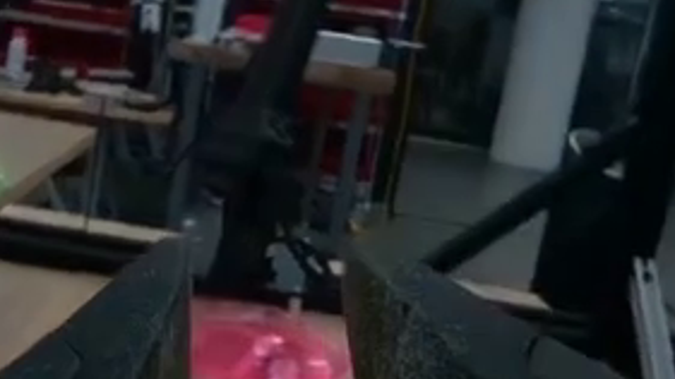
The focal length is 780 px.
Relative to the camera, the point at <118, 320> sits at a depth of 8 centimetres.
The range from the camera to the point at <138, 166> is 331 centimetres.
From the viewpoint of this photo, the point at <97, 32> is 375 centimetres away.
